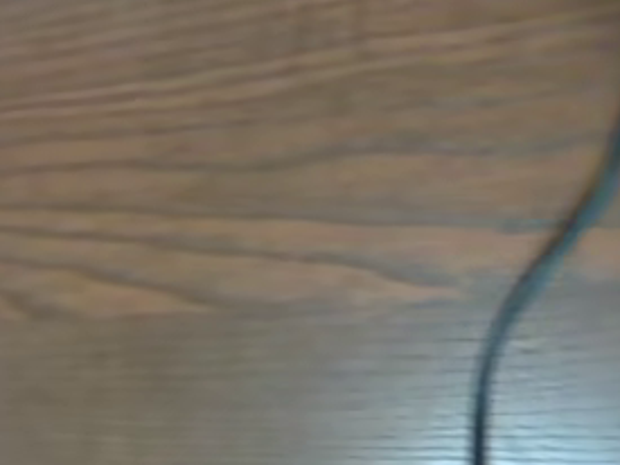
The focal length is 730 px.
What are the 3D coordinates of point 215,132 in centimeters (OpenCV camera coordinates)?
(-3.4, -3.7, 28.8)

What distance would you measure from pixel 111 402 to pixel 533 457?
0.588 ft

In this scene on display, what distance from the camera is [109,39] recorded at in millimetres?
308

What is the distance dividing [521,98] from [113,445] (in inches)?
8.70

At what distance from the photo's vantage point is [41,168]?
1.080ft

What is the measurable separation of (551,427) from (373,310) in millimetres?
74

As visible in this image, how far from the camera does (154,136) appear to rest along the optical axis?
30.1 cm

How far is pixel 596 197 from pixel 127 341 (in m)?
0.197

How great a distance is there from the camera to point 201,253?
0.294 metres

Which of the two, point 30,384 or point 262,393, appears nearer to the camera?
point 262,393

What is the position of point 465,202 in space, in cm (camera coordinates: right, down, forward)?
(5.3, -1.0, 24.3)

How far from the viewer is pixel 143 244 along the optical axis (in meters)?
0.307

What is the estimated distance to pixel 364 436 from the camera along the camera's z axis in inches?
10.46

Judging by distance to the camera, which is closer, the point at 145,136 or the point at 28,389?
the point at 145,136

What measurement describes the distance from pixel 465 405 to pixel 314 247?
7.9cm

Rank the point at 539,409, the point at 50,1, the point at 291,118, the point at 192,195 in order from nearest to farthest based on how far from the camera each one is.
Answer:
the point at 539,409, the point at 291,118, the point at 192,195, the point at 50,1

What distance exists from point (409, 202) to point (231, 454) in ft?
0.413

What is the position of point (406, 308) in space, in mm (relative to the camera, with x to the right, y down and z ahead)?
(34, 27, 255)

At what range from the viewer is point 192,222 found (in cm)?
29.5

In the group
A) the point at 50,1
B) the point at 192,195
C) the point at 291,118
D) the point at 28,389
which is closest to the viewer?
the point at 291,118

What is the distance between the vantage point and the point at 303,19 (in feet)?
0.880

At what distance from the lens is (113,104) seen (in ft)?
1.015

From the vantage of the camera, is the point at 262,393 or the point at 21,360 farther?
the point at 21,360
